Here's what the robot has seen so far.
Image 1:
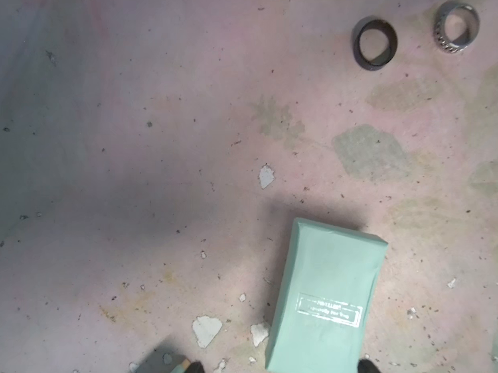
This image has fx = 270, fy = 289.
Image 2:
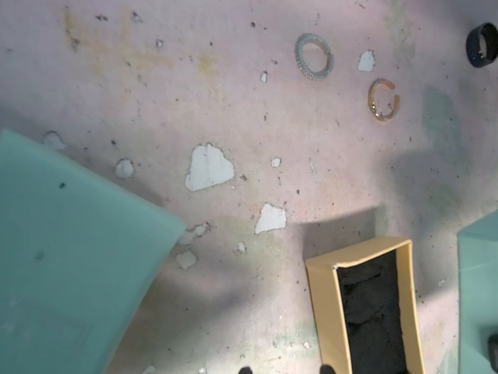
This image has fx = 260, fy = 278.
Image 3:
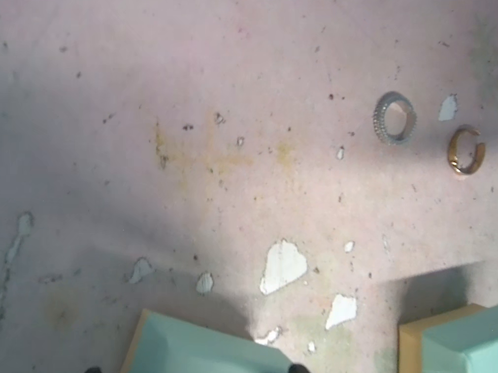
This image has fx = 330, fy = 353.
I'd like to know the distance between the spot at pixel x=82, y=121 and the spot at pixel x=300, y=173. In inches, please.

3.0 in

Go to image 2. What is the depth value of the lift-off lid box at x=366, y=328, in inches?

4.8 in

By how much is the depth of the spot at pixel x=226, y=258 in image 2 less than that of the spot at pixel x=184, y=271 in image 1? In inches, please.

2.0 in

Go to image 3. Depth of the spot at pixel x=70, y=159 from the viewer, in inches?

3.5 in

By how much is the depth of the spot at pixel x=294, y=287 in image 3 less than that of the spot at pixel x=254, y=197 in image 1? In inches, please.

1.3 in

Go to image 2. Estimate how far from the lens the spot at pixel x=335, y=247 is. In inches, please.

5.2 in

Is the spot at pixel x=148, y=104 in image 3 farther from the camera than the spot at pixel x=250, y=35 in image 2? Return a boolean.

false

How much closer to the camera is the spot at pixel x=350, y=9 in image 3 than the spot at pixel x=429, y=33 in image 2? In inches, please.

0.9 in

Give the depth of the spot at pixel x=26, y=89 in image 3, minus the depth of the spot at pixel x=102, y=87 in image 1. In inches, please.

-3.4 in

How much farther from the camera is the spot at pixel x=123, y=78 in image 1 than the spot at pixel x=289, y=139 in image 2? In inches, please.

1.6 in

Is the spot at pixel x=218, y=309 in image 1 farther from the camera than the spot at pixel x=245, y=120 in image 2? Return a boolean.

true

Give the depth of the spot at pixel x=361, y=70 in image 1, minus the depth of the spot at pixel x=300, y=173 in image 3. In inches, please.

1.2 in

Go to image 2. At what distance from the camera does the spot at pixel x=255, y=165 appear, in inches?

4.8 in

